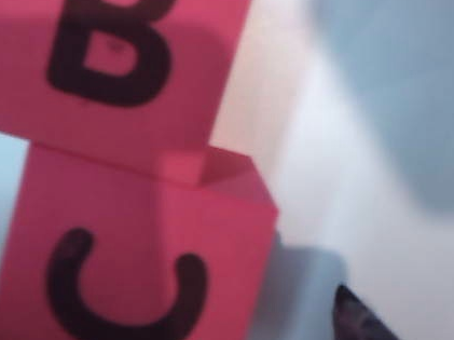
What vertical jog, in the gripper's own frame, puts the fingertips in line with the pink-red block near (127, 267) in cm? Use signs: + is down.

-0.5

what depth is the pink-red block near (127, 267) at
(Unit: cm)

9.7

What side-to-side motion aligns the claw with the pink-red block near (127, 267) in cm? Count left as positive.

0.4

